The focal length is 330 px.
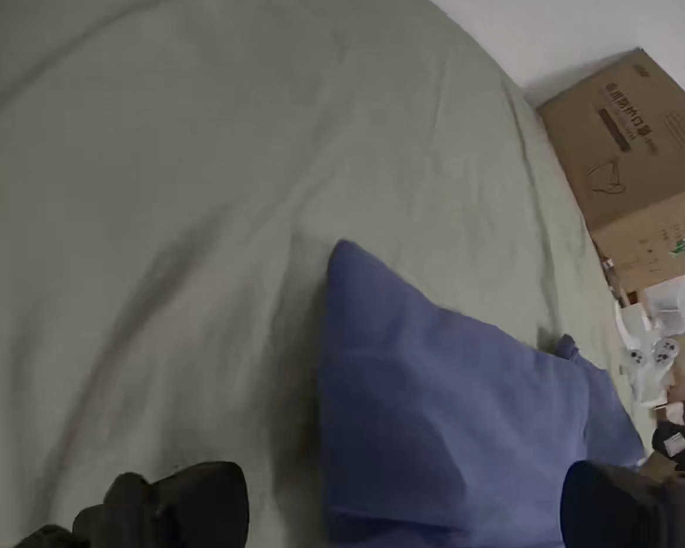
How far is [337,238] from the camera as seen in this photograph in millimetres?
171

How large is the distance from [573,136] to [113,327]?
47.02 inches

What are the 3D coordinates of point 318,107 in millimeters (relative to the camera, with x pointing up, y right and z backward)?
(110, -19, -207)

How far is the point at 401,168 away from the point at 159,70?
172 millimetres

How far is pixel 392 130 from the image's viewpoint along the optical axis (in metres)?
0.249

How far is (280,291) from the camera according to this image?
14.2 centimetres

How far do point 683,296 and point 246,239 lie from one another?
1.603 meters

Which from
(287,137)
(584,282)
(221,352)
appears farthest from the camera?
(584,282)

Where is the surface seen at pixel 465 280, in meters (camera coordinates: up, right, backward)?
(-0.003, 0.087, -0.226)

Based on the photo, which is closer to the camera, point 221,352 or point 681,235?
point 221,352

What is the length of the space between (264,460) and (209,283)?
6.9cm

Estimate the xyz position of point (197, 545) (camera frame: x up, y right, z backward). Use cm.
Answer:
(-5.8, -3.6, -5.5)

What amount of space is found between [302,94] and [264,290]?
14.0 cm

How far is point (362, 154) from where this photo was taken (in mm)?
213

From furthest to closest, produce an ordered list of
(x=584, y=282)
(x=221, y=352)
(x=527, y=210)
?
1. (x=584, y=282)
2. (x=527, y=210)
3. (x=221, y=352)

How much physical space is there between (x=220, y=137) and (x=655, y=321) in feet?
4.982

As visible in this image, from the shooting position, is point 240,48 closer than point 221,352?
No

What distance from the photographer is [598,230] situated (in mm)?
704

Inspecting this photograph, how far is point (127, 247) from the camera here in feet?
0.361

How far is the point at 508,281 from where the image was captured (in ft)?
0.889

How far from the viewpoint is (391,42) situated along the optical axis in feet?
1.135

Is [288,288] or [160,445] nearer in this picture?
[160,445]

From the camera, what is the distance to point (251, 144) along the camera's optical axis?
0.534 ft
